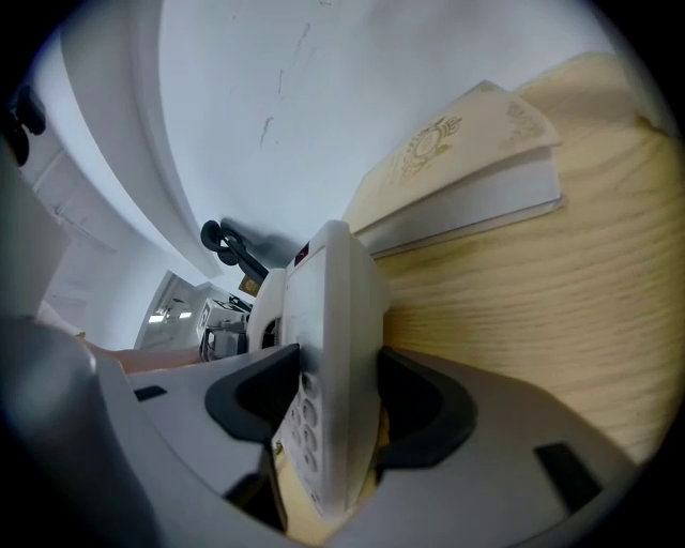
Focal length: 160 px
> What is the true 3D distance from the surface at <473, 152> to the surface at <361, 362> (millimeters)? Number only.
135
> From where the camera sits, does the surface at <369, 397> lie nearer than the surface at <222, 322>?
Yes.
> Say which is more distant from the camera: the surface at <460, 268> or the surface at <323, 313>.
surface at <460, 268>
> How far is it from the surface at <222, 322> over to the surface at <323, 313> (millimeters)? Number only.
224
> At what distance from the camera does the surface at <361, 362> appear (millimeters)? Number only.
79
